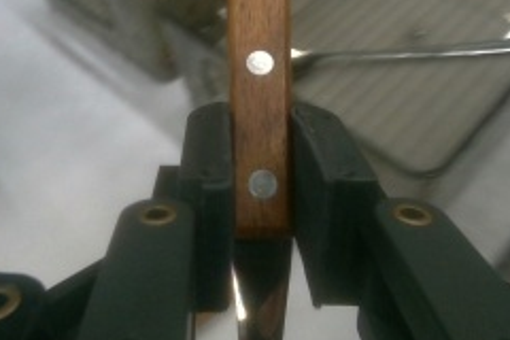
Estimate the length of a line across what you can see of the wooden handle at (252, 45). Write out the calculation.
Real span ≈ 1.1 cm
Opposite edges: (230, 46), (287, 45)
Span in the image = √((287 − 230)² + (46 − 45)²) = 57 px
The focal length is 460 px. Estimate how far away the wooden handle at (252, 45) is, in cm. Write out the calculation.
Distance = focal length × real span / span in the image = 460 × 1.1 / 57 = 8.9 cm
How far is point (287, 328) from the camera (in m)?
0.198
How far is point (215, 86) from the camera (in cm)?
23.3
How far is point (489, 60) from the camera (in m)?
0.267
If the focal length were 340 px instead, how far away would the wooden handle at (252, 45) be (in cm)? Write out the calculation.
Distance = focal length × real span / span in the image = 340 × 1.1 / 57 = 6.6 cm
